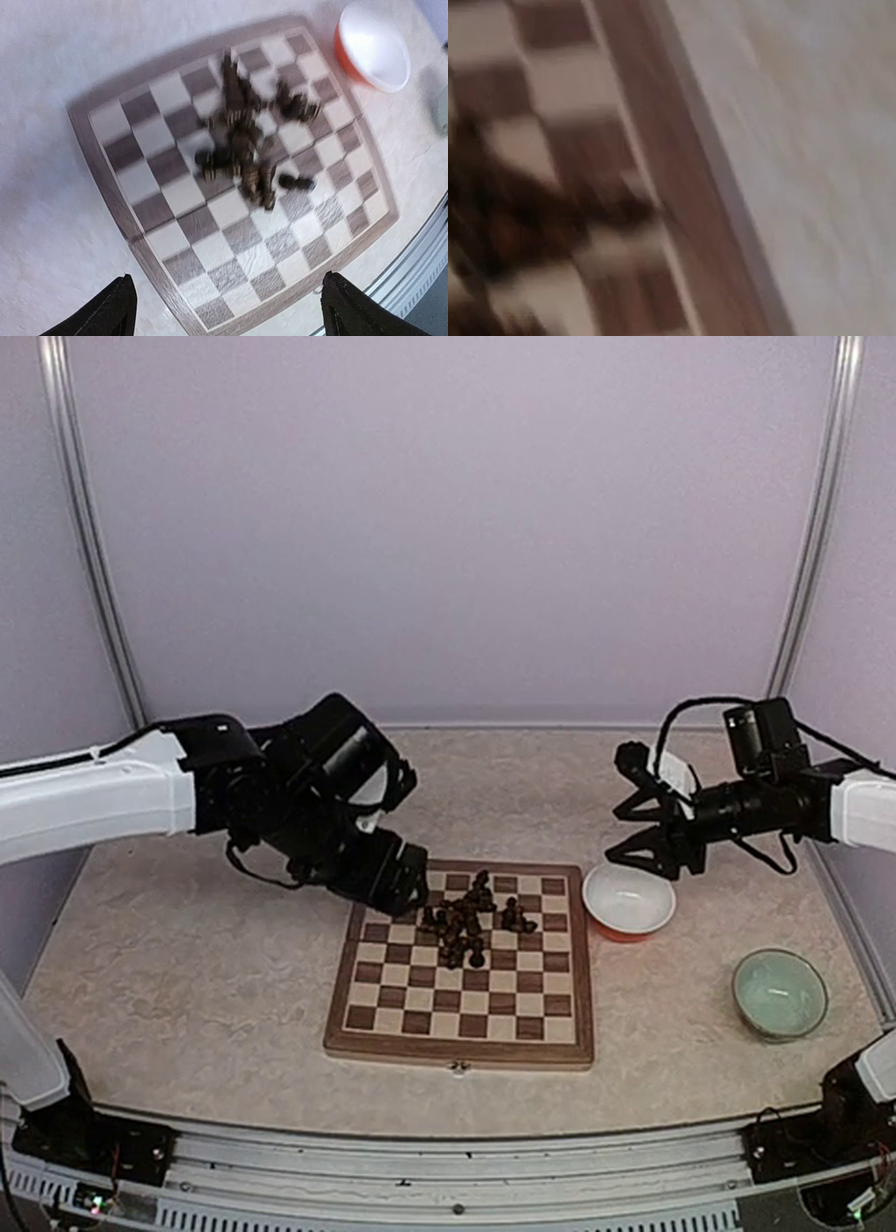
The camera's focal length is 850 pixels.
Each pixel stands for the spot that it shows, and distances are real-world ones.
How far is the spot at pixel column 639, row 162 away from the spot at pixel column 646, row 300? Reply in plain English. roughly 5 cm
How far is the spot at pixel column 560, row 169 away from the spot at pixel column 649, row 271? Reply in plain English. roughly 5 cm
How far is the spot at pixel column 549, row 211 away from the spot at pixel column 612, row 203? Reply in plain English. roughly 2 cm
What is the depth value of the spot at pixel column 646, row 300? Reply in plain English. 27 cm or so.
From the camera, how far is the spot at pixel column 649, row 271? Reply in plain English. Close to 27 cm.
